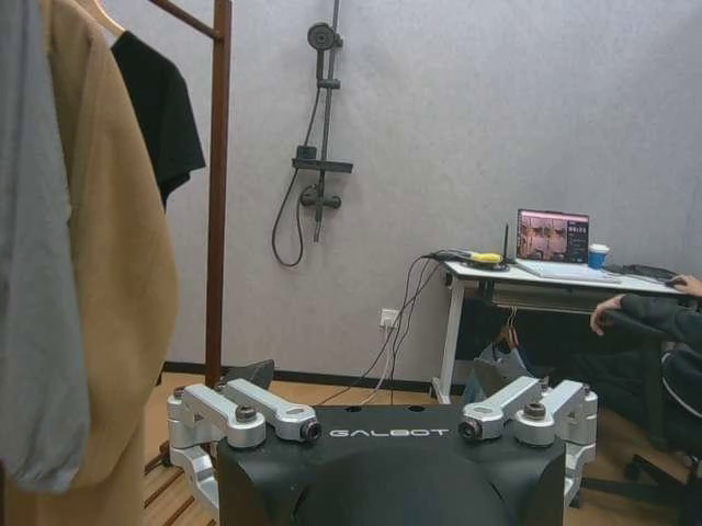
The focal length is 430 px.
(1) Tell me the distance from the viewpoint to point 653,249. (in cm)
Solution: 216.6 centimeters.
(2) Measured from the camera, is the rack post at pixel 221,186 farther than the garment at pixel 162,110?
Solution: Yes.
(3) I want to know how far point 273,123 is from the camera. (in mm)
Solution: 2032 millimeters.
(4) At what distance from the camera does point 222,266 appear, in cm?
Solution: 135.1 centimeters.
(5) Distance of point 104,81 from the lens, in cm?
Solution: 59.2 centimeters.
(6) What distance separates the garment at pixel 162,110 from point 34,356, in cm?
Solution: 45.9 centimeters.
